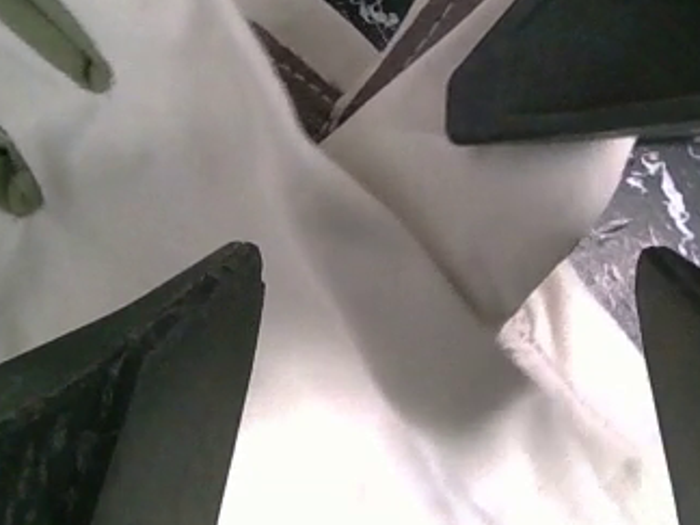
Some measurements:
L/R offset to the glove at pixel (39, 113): 9.3cm left
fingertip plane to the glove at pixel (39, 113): 4.8cm
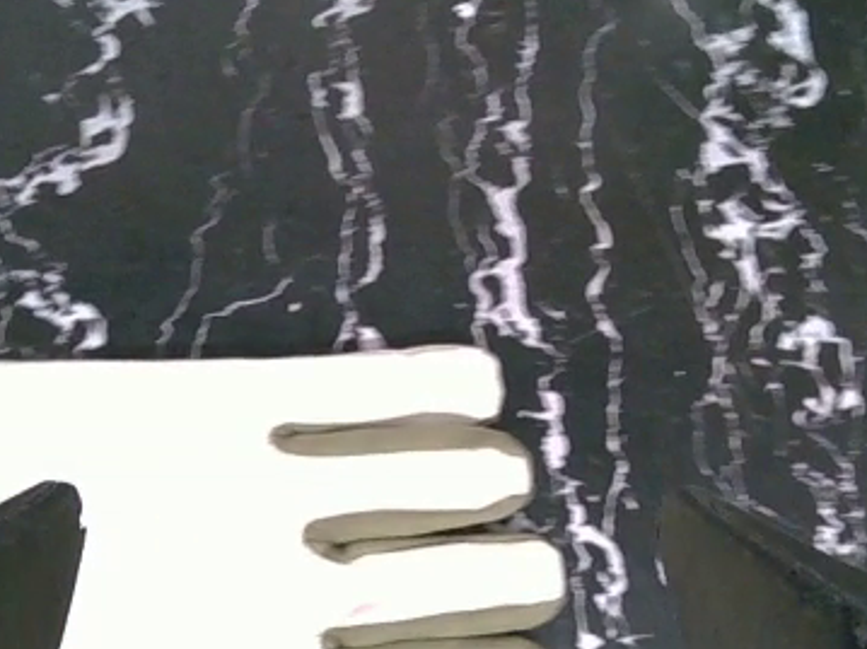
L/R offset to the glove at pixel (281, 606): 2.9cm left
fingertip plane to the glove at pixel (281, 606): 6.2cm
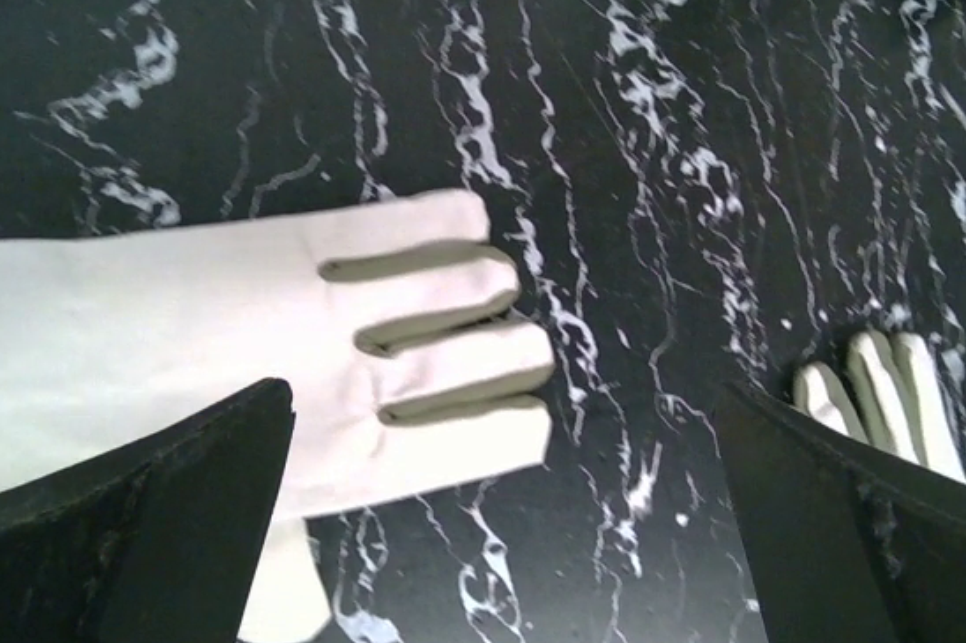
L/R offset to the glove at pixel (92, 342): 16.4cm left
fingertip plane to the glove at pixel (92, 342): 8.2cm
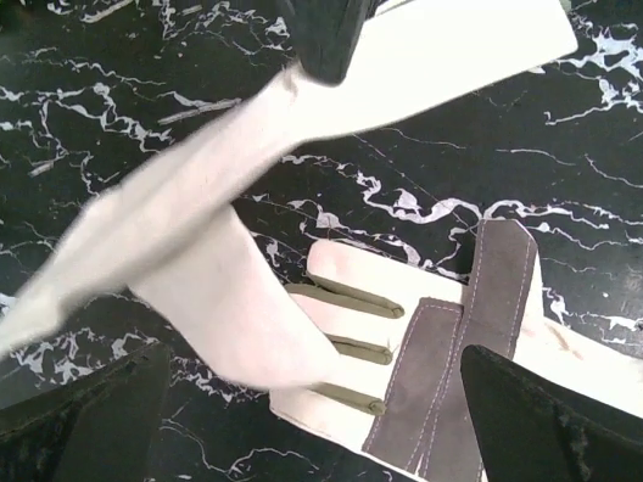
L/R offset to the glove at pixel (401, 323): 5.9cm right
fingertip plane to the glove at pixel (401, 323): 12.2cm
